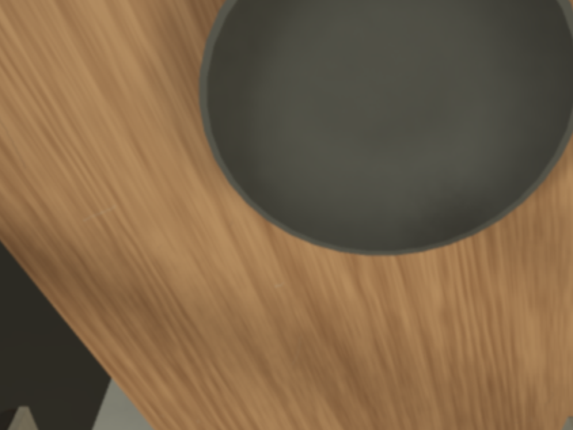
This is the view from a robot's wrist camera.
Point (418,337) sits 35.4 centimeters from the camera.
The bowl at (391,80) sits 24.8 centimeters from the camera.
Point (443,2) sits 22.5 centimeters from the camera.
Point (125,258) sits 33.2 centimeters from the camera.
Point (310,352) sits 37.1 centimeters from the camera.
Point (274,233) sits 31.2 centimeters from the camera.
